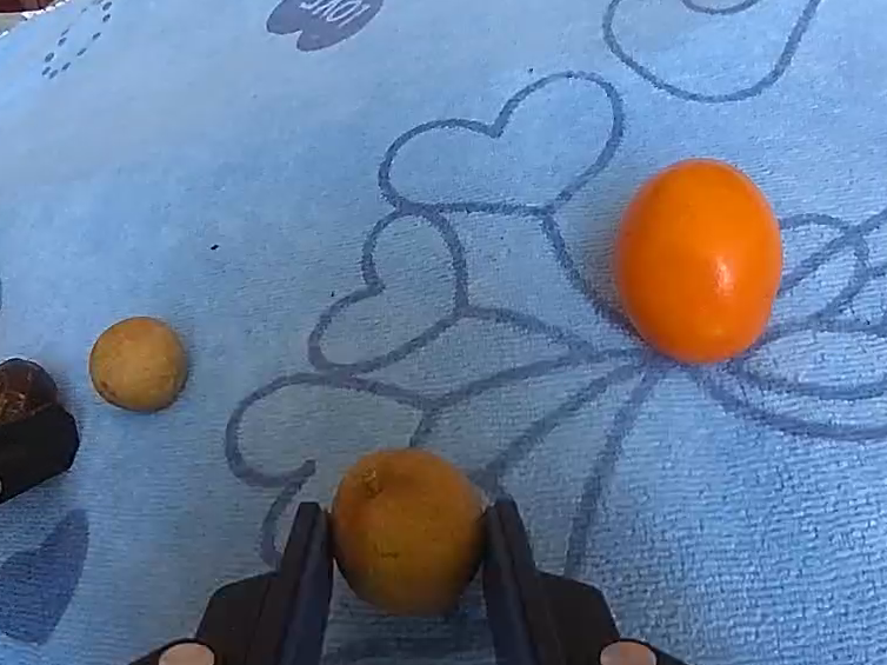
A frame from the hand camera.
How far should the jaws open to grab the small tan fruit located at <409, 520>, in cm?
2.4
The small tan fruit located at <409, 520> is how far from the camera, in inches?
4.3
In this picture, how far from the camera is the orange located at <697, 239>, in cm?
12.9
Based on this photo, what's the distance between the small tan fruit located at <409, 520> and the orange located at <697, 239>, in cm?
7.5
